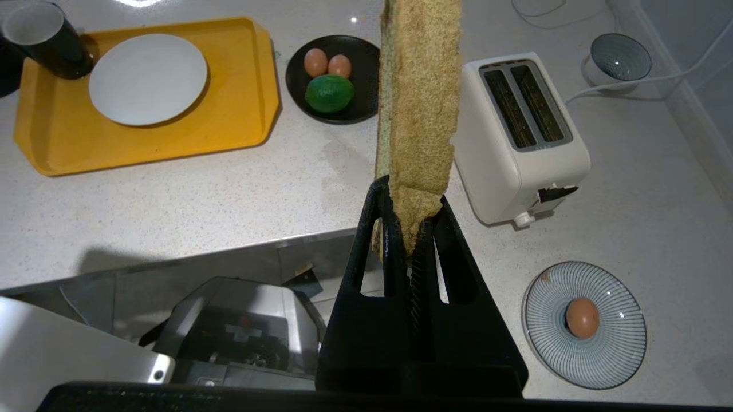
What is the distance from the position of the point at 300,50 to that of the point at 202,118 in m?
0.226

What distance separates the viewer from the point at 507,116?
511 millimetres

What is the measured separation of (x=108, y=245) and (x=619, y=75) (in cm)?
96.7

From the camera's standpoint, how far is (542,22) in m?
0.802

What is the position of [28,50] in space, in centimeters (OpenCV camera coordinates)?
(-55.7, -25.6, 59.6)

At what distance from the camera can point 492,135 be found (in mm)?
502

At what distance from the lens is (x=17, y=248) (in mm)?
563

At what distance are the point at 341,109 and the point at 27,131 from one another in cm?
52.0

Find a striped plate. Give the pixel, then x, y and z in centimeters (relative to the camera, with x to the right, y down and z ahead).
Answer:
(618, 355), at (37.1, 22.2, 54.5)

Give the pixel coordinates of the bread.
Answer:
(420, 97)

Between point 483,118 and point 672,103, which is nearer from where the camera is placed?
point 483,118

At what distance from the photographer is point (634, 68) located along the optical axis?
70.9 cm

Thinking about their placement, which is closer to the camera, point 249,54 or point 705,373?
point 705,373

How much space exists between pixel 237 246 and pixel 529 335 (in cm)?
46.9

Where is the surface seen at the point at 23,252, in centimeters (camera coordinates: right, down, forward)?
(-53.4, 7.0, 56.1)

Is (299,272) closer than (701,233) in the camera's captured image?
No

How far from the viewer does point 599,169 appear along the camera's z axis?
67.4cm

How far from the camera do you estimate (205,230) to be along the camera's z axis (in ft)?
1.939

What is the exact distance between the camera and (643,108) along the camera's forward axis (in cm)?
73.1
